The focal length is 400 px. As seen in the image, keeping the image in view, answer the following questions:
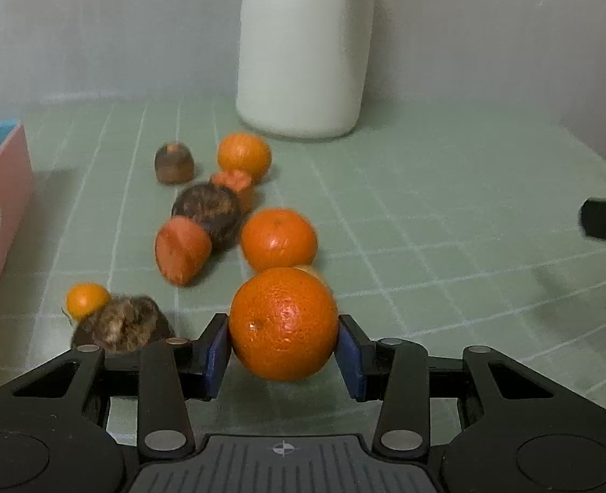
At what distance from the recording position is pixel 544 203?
33.7 cm

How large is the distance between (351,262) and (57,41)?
0.420 metres

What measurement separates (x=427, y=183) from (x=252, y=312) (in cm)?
25.1

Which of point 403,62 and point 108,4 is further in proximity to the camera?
point 403,62

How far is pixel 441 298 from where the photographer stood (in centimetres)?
22.3

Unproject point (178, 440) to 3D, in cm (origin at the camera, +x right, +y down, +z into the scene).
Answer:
(-2.1, 3.4, 6.1)

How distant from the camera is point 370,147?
38.3 centimetres

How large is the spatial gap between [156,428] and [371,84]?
1.659 feet

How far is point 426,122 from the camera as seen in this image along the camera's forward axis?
46.8 centimetres

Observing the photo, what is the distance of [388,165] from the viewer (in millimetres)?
355

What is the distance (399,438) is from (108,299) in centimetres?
15.7

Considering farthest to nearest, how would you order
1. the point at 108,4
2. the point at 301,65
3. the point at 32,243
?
the point at 108,4, the point at 301,65, the point at 32,243

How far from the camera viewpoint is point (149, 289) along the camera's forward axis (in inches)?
7.99

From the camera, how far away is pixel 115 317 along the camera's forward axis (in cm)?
14.6

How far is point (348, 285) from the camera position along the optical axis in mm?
225

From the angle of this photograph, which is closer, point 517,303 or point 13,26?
point 517,303

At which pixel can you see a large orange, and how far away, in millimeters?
[283, 322], 129 millimeters

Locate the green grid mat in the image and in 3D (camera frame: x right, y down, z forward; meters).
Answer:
(446, 232), at (0.104, -0.009, 0.279)

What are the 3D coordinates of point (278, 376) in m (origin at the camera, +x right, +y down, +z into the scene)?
(-0.008, 0.044, 0.131)
